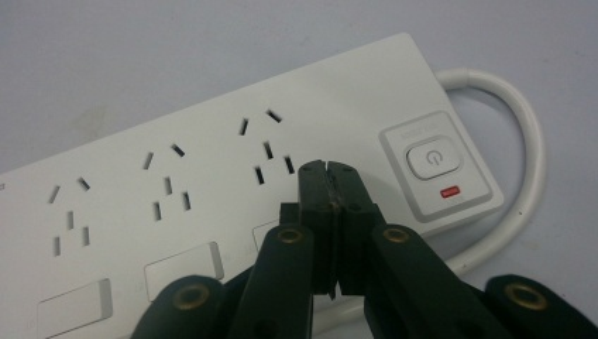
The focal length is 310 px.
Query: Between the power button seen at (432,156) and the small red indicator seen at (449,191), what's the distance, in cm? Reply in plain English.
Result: The small red indicator seen at (449,191) lies at a distance from the power button seen at (432,156) of about 1.4cm.
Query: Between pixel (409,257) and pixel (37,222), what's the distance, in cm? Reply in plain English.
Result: Pixel (37,222) lies at a distance from pixel (409,257) of about 14.9cm.
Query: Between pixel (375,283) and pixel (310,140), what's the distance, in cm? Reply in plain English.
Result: Pixel (310,140) lies at a distance from pixel (375,283) of about 6.9cm.
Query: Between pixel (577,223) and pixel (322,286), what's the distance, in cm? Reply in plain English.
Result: Pixel (322,286) lies at a distance from pixel (577,223) of about 11.9cm.
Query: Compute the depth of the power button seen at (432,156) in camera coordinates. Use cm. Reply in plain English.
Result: Along the camera's viewing axis, the power button seen at (432,156) is 11.4cm out.
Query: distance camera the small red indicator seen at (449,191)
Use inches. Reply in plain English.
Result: The small red indicator seen at (449,191) has a depth from the camera of 4.3in.
